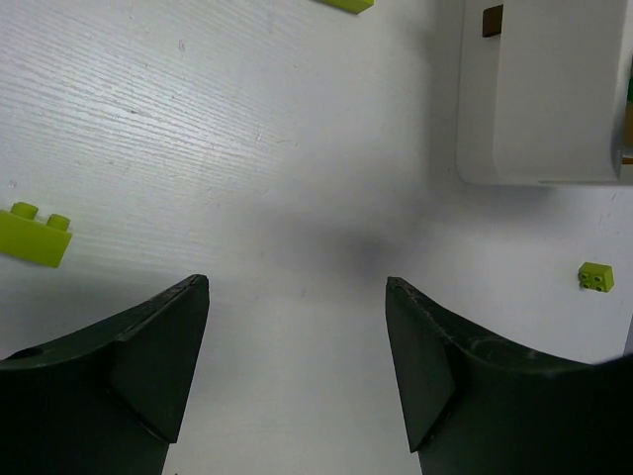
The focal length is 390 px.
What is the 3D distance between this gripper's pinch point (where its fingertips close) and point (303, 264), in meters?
0.153

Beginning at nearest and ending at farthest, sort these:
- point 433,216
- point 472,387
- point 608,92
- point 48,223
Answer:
point 472,387 → point 48,223 → point 608,92 → point 433,216

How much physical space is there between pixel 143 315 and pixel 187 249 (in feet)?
0.523

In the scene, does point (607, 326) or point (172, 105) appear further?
point (607, 326)

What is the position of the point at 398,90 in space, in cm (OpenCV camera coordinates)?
(7.5, -12.8, 32.8)

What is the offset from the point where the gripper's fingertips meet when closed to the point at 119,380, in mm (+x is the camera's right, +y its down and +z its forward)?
(-35, 13, -67)

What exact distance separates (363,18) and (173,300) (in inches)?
11.03

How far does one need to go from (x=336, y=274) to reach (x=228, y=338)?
100 millimetres

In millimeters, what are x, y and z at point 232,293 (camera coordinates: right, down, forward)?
(-54, 37, 276)

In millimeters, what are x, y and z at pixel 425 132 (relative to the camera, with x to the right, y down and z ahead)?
(106, -99, 350)

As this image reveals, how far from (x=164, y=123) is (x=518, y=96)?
9.30 inches

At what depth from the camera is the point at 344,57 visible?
29.7cm

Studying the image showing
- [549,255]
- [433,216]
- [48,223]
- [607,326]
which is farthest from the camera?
[607,326]

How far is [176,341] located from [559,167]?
0.257 m

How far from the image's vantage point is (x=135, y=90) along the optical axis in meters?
0.228

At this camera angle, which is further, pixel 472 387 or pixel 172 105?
pixel 172 105

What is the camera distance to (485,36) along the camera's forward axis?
32.9cm

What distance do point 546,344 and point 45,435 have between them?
0.579m

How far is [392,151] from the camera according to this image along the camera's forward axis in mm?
333

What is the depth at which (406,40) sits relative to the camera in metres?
0.326

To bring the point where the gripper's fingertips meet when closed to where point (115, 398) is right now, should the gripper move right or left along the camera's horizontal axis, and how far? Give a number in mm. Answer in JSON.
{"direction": "left", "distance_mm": 35}

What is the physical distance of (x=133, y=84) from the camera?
227mm

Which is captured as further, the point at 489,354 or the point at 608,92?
the point at 608,92

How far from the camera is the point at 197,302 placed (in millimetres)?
139

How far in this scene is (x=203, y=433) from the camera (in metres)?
0.278

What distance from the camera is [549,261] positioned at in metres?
0.484

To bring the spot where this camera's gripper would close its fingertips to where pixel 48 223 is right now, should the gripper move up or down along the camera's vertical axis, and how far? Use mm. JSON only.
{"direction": "up", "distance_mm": 26}
